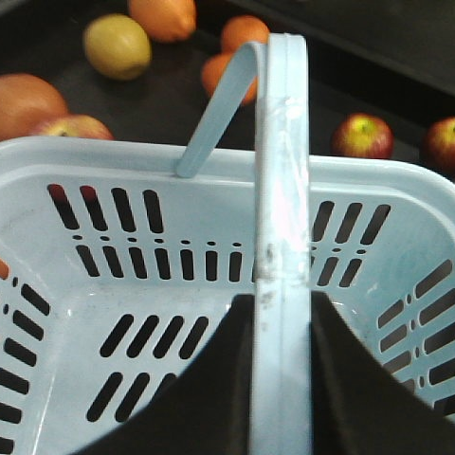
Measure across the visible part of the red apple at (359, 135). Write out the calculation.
Actual size ≈ 7.2 cm
Edge pixels: (333, 134), (393, 137)
Size in the image = sqrt((393 - 333)^2 + (137 - 134)^2) = 60 px
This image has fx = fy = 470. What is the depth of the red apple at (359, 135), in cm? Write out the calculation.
Depth = focal length * actual size / size in the image = 470 * 7.2 / 60 = 56.4 cm
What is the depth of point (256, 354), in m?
0.095
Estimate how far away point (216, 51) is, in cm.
72.2
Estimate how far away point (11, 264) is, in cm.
27.4
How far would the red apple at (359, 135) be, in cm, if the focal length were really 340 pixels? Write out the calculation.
Depth = focal length * actual size / size in the image = 340 * 7.2 / 60 = 40.8 cm
